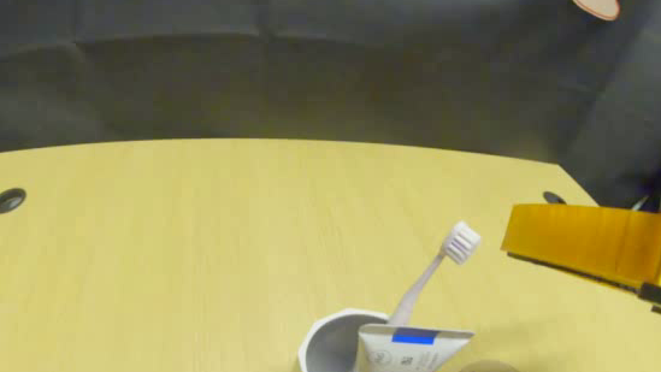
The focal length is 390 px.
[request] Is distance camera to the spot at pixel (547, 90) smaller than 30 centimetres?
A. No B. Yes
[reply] A
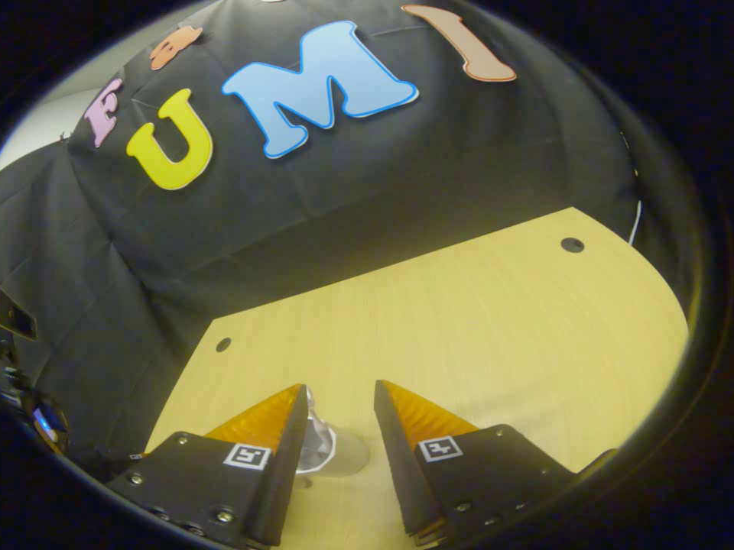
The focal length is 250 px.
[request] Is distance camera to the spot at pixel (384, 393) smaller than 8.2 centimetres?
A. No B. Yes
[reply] A
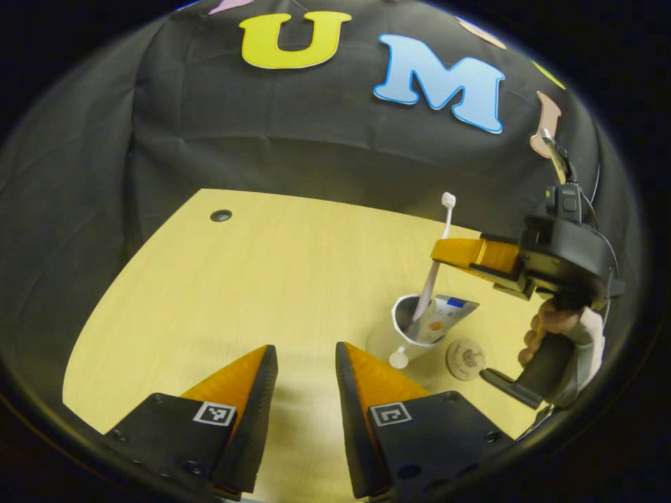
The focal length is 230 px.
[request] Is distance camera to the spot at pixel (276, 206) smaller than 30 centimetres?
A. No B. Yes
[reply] A
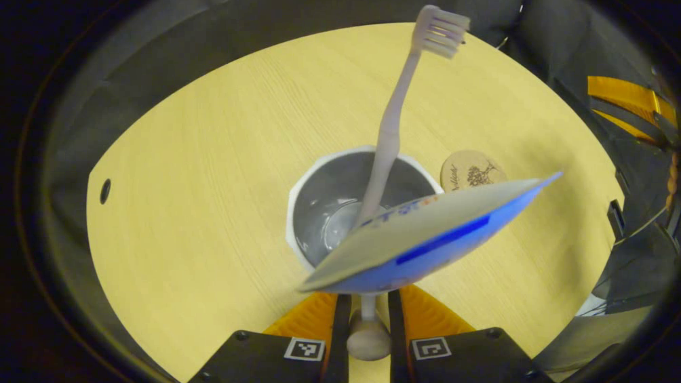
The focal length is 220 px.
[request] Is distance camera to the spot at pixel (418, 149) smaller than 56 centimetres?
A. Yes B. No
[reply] A
